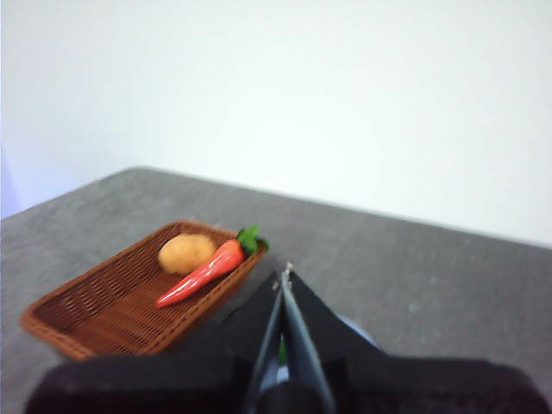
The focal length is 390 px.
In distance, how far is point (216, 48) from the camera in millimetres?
863

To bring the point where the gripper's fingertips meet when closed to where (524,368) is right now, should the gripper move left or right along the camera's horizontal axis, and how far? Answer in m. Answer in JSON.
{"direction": "right", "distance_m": 0.288}

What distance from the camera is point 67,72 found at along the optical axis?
1.080m

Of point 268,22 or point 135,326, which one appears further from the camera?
point 268,22

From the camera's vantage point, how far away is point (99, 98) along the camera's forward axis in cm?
107.6

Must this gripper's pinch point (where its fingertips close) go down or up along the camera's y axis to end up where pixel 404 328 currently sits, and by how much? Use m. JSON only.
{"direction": "down", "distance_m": 0.137}

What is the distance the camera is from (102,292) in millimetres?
555

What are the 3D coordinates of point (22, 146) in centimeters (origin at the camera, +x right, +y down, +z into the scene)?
(-86.7, -19.9, 130.2)

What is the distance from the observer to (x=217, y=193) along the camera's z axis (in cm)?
96.0

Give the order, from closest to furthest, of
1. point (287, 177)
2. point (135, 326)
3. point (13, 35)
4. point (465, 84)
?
point (135, 326) < point (465, 84) < point (287, 177) < point (13, 35)

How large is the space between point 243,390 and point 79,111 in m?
1.243

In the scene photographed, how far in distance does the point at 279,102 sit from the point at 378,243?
0.369 m

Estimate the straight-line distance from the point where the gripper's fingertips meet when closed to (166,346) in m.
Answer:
0.358

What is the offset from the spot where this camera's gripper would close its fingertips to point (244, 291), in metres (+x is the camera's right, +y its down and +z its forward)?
(-0.061, 0.105, 0.488)

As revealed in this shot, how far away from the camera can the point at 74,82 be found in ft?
3.557

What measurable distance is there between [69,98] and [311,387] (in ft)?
4.119

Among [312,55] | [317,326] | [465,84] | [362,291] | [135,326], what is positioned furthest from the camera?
[312,55]

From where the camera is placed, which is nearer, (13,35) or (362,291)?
(362,291)

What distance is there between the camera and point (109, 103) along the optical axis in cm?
106.8

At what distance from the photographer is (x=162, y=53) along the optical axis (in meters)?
0.927

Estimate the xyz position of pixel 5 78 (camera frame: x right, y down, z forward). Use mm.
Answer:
(-853, -391, 1195)

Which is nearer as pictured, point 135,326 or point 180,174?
point 135,326

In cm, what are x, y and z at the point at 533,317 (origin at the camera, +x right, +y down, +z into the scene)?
(34.9, 15.6, 54.4)

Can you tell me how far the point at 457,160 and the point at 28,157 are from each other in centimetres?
132.7

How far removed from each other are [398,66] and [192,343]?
0.582 m

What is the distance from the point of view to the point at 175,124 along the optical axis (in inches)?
39.59

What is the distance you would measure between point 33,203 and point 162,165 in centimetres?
66.7
